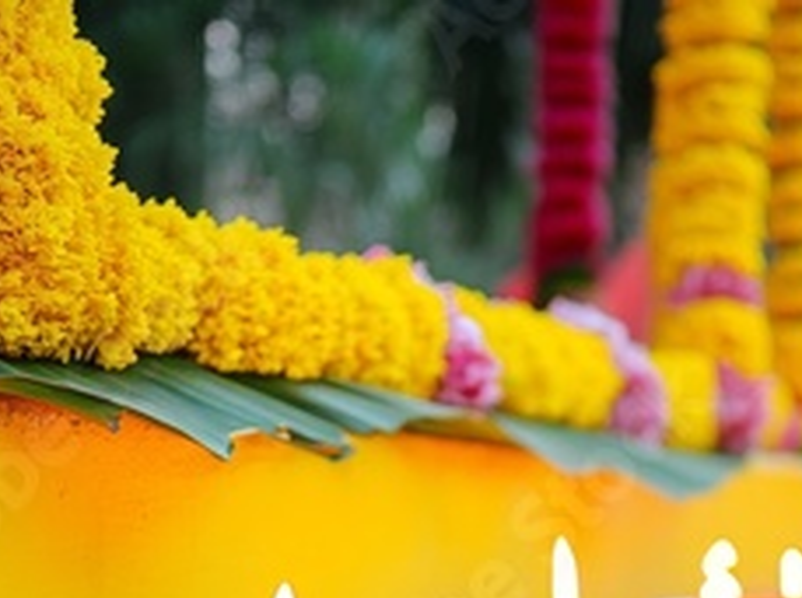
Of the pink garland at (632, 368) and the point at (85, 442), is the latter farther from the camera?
Nope.
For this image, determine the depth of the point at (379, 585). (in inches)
43.7 inches.
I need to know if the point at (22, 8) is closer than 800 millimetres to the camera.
Nope.
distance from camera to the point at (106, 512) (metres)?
0.953 metres, roughly.
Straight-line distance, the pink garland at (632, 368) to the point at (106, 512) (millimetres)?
My estimate is 501 millimetres.
